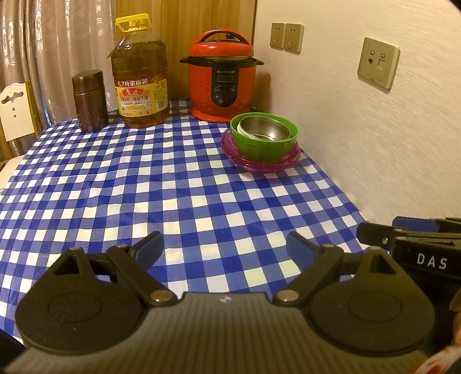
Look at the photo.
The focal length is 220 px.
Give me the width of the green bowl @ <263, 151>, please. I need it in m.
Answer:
0.125
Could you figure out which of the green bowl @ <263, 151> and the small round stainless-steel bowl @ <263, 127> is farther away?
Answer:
small round stainless-steel bowl
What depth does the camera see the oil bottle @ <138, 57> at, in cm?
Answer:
48.7
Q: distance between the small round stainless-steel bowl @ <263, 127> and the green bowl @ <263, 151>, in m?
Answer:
0.111
